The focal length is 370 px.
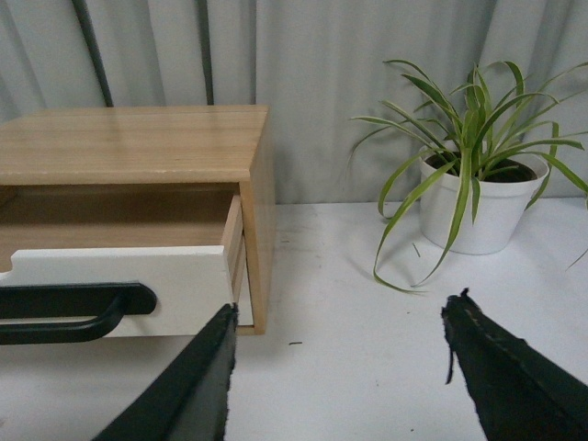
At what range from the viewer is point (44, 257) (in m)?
0.239

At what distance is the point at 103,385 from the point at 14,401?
0.280 feet

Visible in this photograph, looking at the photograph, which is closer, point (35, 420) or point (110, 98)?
point (35, 420)

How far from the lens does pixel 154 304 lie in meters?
0.258

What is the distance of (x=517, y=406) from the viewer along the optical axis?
73 millimetres

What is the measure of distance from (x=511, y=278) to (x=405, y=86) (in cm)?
33.6

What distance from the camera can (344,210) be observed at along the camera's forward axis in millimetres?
703

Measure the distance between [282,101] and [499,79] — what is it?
343 mm

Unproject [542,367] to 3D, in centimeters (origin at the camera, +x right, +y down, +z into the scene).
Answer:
(4.9, 2.8, 7.1)

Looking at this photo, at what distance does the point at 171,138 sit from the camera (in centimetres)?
41.3

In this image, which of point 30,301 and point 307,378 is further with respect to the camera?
point 307,378

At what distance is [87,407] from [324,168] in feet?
1.646

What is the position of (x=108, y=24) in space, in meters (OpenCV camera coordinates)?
(-0.269, -0.291, 0.525)

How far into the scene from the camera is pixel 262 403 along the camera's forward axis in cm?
36.2

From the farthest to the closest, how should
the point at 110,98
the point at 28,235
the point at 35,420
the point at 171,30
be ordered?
the point at 110,98
the point at 171,30
the point at 28,235
the point at 35,420

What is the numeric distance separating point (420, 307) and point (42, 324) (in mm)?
408

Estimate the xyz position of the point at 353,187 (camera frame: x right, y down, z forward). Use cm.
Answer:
(11.3, -7.1, 70.5)

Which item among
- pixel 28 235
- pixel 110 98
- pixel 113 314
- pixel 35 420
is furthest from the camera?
pixel 110 98

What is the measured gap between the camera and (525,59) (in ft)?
1.817

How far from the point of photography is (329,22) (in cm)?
53.3

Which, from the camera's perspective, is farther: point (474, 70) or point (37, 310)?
point (474, 70)

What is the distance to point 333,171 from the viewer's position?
682mm

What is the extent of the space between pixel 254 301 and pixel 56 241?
0.218 metres
